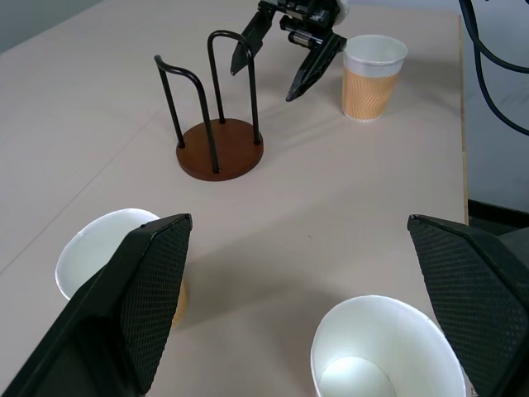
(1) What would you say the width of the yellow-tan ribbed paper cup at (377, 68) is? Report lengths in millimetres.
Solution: Best guess: 60 mm.
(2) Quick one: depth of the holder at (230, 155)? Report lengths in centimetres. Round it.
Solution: I'd estimate 38 cm.
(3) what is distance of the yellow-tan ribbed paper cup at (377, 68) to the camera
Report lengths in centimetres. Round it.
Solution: Its depth is about 35 cm.
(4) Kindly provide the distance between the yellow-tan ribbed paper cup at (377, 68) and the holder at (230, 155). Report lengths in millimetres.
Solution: My estimate is 188 mm.
